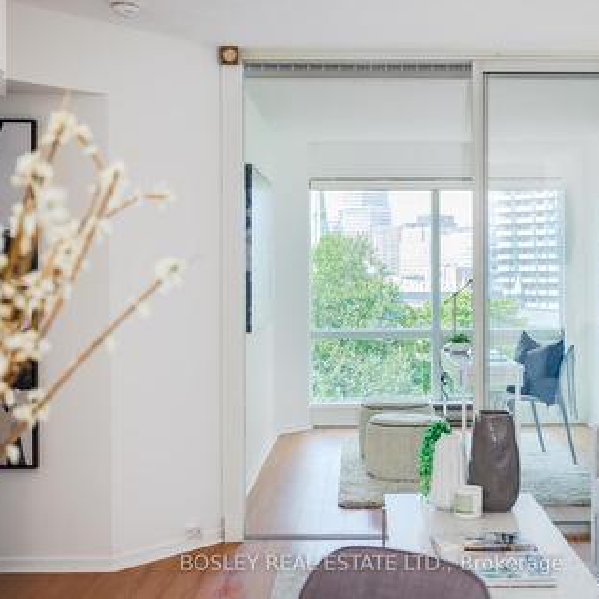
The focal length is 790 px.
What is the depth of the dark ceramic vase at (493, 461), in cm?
277.7
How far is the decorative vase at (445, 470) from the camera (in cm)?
279.3
